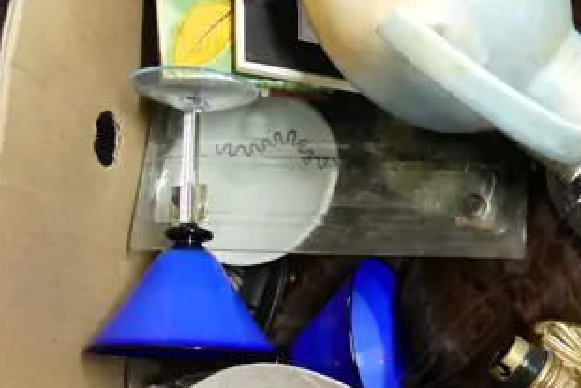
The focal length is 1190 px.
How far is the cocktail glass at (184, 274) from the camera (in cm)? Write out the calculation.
Endpoints: (180, 68), (180, 357)
Physical size ~ 16.2 cm
Size in the image = 357 - 68 = 289 px
Distance from the camera = focal length * physical size / size in the image = 1190 * 16.2 / 289 = 66.7 cm
